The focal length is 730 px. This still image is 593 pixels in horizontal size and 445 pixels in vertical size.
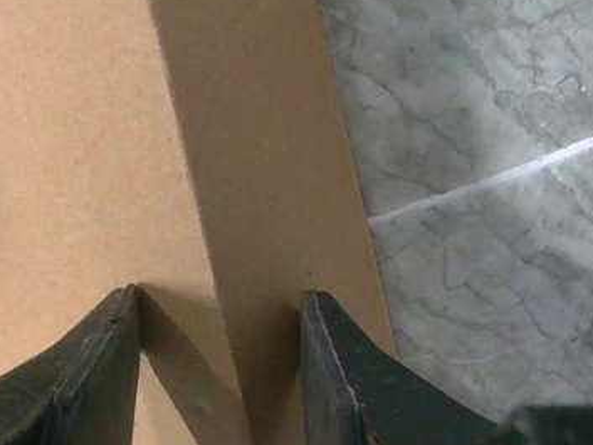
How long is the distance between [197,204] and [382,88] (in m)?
0.065

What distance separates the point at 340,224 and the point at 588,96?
58 millimetres

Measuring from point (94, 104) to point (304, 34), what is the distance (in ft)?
0.178

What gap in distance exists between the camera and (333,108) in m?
0.174

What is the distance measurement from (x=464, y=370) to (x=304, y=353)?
0.051 m

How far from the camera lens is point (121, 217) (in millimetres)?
139

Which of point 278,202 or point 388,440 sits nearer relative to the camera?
point 388,440

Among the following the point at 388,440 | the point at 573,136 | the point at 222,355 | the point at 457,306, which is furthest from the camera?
the point at 457,306

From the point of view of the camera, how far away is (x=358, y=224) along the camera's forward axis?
17.5 cm

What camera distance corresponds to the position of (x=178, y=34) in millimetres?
131

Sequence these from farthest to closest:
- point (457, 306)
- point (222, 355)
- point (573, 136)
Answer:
point (457, 306) → point (573, 136) → point (222, 355)

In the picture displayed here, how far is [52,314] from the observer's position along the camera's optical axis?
0.158 m

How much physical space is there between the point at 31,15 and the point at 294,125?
59 mm

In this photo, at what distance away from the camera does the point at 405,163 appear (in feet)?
0.566

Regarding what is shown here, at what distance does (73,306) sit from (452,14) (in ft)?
0.340

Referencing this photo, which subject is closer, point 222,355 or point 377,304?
point 222,355

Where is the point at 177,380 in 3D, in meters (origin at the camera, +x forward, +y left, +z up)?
(0.136, 0.023, -0.030)

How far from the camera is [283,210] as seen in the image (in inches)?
5.80

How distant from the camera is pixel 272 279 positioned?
0.141 metres

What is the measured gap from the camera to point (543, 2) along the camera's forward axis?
5.90 inches

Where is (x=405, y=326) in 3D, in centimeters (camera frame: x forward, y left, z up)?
(17.9, -2.6, -2.5)

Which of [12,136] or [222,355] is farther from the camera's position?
[12,136]

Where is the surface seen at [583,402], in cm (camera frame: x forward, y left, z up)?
(15.7, -6.0, -3.8)
